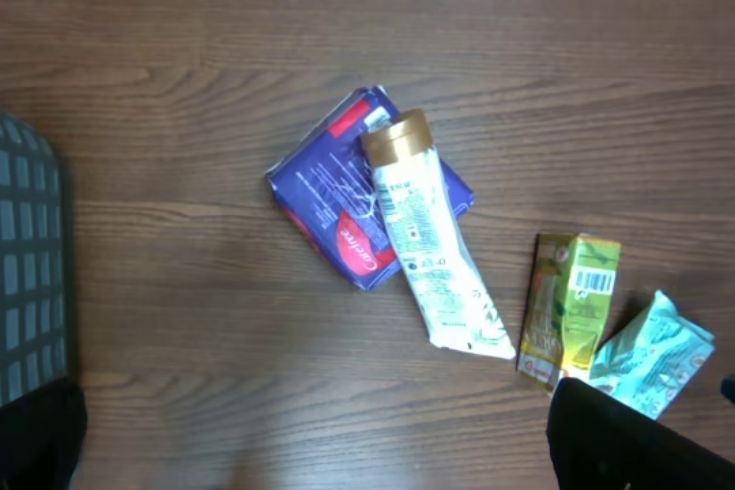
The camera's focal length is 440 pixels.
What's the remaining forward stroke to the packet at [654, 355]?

About 23.2 cm along the axis.

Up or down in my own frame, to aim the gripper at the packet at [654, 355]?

Shift down.

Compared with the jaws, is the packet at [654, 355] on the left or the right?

Hmm, right.

